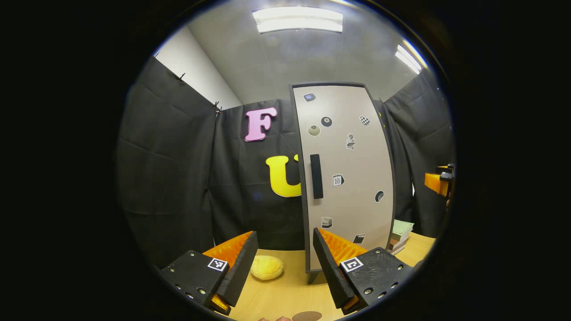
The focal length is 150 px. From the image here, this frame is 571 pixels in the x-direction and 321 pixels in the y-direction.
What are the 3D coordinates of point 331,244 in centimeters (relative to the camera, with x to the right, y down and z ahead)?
(4.6, 8.8, 10.9)

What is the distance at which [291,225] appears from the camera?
0.798 m

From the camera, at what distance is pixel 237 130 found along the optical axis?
95.6cm

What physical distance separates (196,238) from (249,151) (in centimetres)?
87.3

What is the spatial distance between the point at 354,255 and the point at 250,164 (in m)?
0.842

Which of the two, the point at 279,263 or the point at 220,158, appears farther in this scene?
the point at 220,158

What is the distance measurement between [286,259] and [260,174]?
0.689 meters

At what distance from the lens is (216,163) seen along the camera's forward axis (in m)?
0.953

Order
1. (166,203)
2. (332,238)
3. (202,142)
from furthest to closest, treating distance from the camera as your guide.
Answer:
(202,142) > (166,203) > (332,238)

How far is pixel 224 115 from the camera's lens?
3.453ft

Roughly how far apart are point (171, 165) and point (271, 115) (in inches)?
32.92

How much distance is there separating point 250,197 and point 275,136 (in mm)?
467

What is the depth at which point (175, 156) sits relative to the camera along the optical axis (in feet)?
2.733

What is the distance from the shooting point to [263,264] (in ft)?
2.144

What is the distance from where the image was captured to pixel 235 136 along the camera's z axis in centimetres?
95.0

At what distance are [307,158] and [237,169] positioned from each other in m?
0.496

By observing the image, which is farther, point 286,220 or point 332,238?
point 286,220

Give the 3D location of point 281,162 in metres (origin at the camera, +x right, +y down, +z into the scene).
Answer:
(-0.012, -0.004, 0.847)

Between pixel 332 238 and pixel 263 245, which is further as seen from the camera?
pixel 263 245

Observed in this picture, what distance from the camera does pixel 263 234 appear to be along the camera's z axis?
79.3cm

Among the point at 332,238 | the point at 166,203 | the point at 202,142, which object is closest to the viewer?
the point at 332,238

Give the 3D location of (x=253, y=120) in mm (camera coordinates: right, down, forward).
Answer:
(-219, -343, 962)

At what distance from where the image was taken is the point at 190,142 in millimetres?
981
